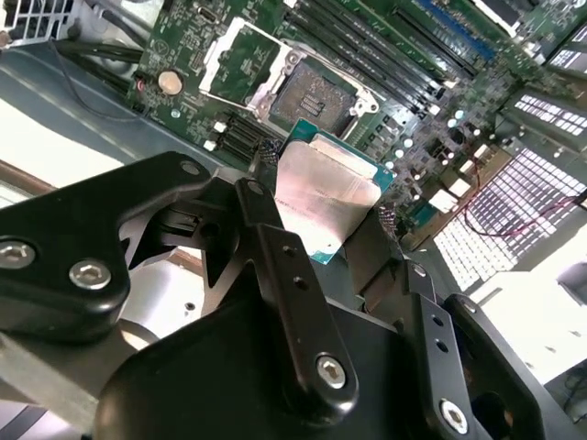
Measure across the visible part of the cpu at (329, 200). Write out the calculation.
Physical size ≈ 4.2 cm
Edges: (277, 164), (360, 221)
Apparent size = √((360 - 277)² + (221 - 164)²) = 101 px
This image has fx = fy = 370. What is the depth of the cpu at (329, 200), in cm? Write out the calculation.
Depth = focal length · physical size / apparent size = 370 · 4.2 / 101 = 15.4 cm
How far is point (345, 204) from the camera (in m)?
0.148
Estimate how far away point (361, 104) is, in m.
0.318
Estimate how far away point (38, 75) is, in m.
0.281
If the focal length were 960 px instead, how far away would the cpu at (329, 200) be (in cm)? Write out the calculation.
Depth = focal length · physical size / apparent size = 960 · 4.2 / 101 = 39.9 cm
